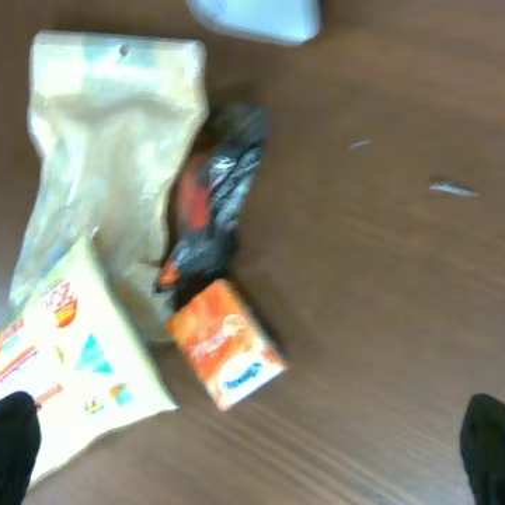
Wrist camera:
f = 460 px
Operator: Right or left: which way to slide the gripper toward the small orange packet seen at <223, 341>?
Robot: left
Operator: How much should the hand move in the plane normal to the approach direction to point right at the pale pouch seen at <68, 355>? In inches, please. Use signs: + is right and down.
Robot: (-5.0, 5.1)
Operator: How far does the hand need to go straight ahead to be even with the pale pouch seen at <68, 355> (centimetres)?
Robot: 18.7
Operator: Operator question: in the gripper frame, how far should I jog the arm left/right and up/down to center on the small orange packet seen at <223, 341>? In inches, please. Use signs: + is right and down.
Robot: (-0.6, 4.5)
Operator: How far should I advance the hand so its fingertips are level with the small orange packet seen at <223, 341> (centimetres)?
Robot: 18.5
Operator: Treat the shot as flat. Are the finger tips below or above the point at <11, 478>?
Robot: above
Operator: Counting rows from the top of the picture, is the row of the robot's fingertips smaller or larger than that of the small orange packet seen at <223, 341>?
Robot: larger
